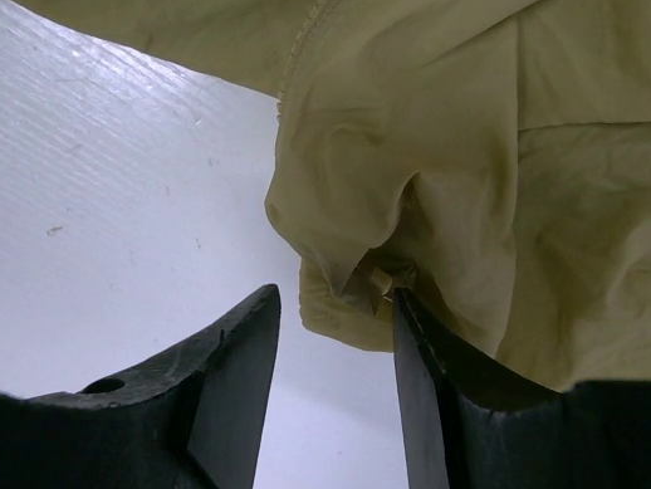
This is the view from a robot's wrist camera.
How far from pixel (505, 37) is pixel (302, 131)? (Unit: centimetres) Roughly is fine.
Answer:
Approximately 6 cm.
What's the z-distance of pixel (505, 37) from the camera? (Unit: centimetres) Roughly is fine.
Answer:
Pixel (505, 37) sits about 13 cm away.
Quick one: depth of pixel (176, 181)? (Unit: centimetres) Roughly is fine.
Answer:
Around 18 cm.
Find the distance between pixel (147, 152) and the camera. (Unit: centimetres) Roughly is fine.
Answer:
Depth: 18 cm.
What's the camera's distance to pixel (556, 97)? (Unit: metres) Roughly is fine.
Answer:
About 0.14 m from the camera.
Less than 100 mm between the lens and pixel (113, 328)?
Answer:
no
